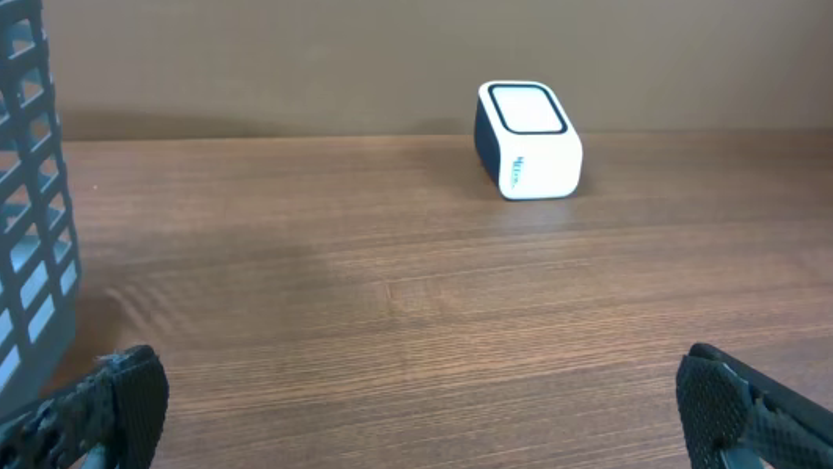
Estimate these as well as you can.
Along the gripper's pointing direction, the grey-blue basket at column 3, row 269 lies ahead of the fingertips by 117 mm.
The arm's lateral step to align the jaws with the grey-blue basket is 190 mm to the left.
